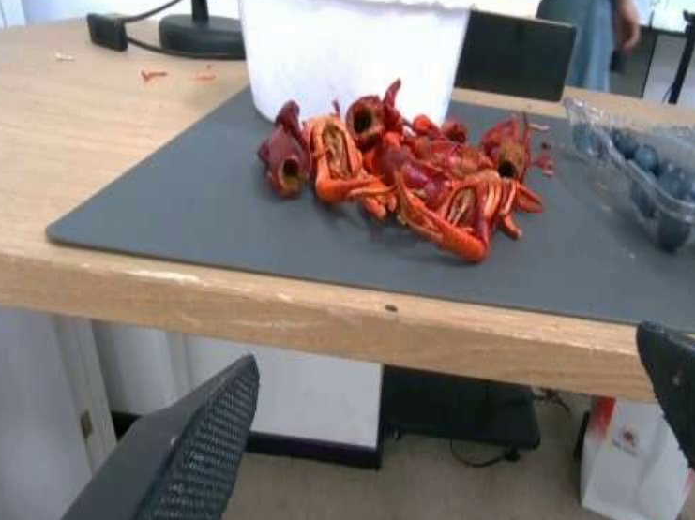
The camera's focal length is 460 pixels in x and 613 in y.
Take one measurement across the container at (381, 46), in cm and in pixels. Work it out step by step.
Actual span ~ 18.9 cm
Edge pixels: (245, 44), (461, 48)
Span in the image = sqrt((461 - 245)**2 + (48 - 44)**2) = 216 px
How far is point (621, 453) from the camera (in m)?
1.095
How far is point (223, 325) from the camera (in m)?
0.223
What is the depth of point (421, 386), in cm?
132.9
